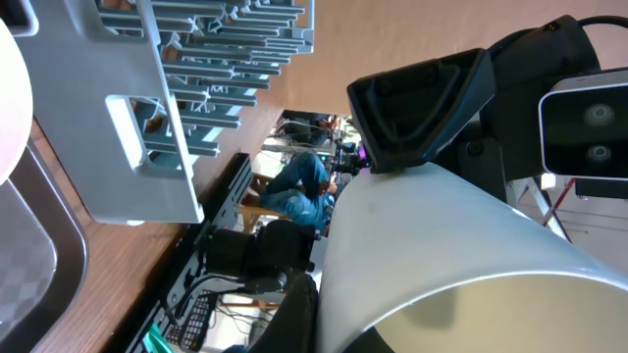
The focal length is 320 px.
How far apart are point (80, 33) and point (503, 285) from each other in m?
0.236

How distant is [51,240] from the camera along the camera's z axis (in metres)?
0.236

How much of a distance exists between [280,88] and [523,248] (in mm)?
832

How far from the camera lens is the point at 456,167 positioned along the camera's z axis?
17.0 cm

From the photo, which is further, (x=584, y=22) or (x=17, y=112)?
(x=584, y=22)

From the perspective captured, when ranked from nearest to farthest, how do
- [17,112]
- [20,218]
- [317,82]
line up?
[17,112]
[20,218]
[317,82]

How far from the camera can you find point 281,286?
41.4 cm

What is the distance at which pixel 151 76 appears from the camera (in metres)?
0.189

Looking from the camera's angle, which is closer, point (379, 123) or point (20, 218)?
point (379, 123)

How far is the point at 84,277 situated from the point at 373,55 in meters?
0.759

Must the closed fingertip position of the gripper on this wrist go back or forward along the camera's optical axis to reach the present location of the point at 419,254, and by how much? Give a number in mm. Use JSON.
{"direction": "back", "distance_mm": 29}

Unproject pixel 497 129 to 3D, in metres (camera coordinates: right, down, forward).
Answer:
(0.098, -0.026, 0.171)

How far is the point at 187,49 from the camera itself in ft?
1.136

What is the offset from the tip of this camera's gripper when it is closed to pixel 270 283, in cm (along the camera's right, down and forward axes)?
(-5.9, 10.6, 32.1)

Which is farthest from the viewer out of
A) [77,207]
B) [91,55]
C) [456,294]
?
[77,207]

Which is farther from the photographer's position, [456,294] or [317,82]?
[317,82]

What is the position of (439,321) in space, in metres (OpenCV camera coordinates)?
(0.042, 0.050, 0.110)

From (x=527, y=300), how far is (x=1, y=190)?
28.0cm

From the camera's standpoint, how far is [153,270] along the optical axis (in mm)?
377

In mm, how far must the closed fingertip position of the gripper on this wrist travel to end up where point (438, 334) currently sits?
48

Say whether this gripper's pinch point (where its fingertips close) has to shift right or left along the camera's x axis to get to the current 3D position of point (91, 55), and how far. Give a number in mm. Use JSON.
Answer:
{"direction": "left", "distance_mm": 131}

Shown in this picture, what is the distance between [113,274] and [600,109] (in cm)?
38.6

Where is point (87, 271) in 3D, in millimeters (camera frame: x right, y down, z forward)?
(-185, 76, 256)

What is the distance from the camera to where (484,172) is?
0.159m

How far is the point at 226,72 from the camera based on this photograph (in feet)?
0.975

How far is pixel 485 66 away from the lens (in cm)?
12.9

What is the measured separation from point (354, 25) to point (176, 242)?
0.651m
